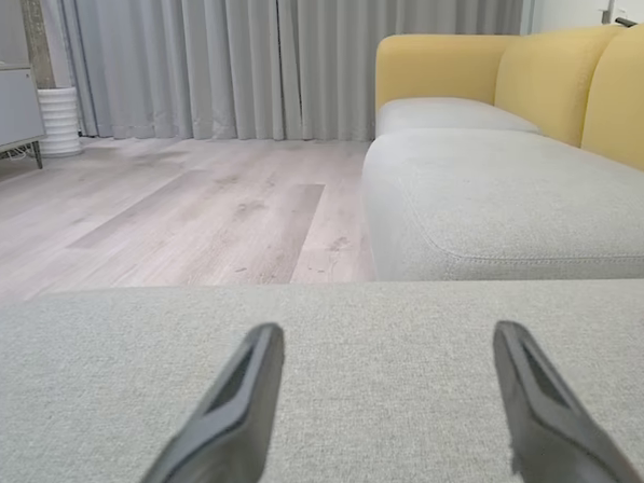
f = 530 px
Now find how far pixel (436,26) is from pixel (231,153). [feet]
5.1 feet
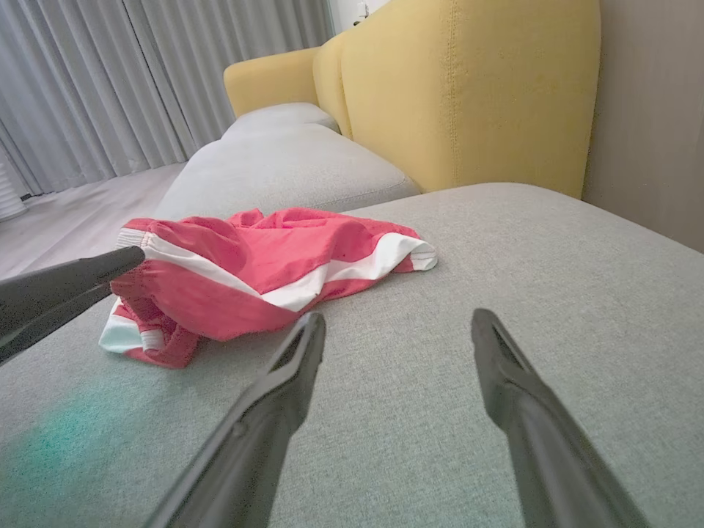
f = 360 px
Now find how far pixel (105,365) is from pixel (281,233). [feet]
0.6 feet
